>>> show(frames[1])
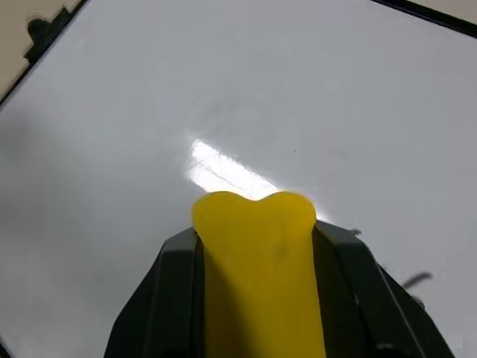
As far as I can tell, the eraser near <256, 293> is 8.8 cm from the camera.
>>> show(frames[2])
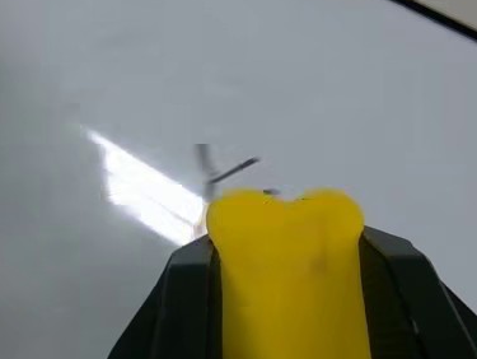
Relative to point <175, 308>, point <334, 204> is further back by 3.0 cm.
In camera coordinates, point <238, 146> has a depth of 18.7 cm.
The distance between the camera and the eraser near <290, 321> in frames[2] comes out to 8.8 cm.
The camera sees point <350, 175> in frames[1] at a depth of 13.2 cm.
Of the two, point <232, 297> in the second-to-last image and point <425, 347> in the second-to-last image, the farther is point <232, 297> in the second-to-last image.
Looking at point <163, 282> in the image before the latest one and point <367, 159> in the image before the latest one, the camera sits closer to point <163, 282> in the image before the latest one.
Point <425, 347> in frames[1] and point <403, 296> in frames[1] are 1.1 cm apart.
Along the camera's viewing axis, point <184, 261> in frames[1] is 7.8 cm out.
